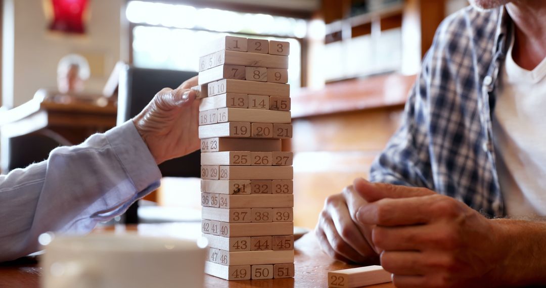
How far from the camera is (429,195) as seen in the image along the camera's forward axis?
0.68 meters

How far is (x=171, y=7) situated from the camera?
695 centimetres

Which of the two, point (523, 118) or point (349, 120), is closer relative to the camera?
point (523, 118)

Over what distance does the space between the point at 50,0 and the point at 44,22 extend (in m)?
0.77

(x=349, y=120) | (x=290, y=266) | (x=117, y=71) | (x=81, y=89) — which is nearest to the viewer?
(x=290, y=266)

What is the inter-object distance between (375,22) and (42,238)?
21.4 ft

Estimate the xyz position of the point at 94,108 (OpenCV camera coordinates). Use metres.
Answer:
(-0.83, -0.17, 2.71)

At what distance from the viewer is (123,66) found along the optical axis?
206 centimetres

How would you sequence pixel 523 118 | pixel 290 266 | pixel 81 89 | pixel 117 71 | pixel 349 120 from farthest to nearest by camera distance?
pixel 81 89 > pixel 117 71 > pixel 349 120 > pixel 523 118 > pixel 290 266

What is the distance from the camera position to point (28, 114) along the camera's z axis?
9.25ft

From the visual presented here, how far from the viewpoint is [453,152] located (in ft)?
4.54

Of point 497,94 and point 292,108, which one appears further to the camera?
point 292,108

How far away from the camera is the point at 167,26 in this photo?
696 centimetres

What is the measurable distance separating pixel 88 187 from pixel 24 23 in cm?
605

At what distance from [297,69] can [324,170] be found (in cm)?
523

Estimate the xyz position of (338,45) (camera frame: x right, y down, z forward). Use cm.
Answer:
(79, -119, 698)

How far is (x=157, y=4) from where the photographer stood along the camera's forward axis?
6867mm

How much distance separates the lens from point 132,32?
6.82 meters

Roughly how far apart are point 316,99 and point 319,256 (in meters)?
1.87

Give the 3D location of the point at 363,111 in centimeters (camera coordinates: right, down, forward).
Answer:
(39, -14, 251)

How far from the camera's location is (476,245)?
0.63 meters

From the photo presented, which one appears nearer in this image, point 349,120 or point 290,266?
point 290,266

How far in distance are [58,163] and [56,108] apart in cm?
192
